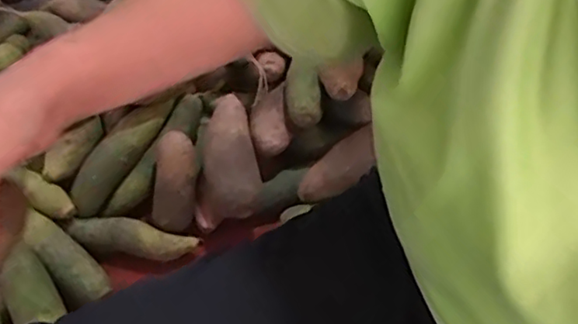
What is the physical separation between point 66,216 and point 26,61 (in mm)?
513

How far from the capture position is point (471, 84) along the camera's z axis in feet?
0.82

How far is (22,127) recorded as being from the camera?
0.37 m

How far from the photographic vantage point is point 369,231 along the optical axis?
17.27 inches

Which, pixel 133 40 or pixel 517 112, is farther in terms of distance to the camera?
pixel 133 40

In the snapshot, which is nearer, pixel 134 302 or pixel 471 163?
pixel 471 163

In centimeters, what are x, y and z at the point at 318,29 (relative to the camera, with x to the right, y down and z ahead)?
(2.0, -8.8, 40.3)

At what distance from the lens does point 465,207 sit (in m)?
0.27

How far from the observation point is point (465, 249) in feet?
0.93

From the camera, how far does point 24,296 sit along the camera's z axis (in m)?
0.74

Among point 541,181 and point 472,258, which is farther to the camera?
point 472,258

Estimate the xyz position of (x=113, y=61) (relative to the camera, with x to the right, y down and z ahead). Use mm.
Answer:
(-115, -65, 397)

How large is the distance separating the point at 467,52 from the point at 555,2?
3.8 cm

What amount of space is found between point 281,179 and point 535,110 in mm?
674

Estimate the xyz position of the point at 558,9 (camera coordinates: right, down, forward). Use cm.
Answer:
(9.8, -5.6, 22.3)

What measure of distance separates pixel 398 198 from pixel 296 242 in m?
0.11

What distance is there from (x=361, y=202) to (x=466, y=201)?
0.564 feet

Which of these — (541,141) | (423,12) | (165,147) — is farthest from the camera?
(165,147)

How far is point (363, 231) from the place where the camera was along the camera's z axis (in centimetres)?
43.7

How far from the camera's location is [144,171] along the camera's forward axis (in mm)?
909

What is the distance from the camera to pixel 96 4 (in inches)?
44.78

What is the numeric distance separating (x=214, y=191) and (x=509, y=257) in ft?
1.95

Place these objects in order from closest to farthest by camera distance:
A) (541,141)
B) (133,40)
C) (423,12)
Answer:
(541,141), (423,12), (133,40)
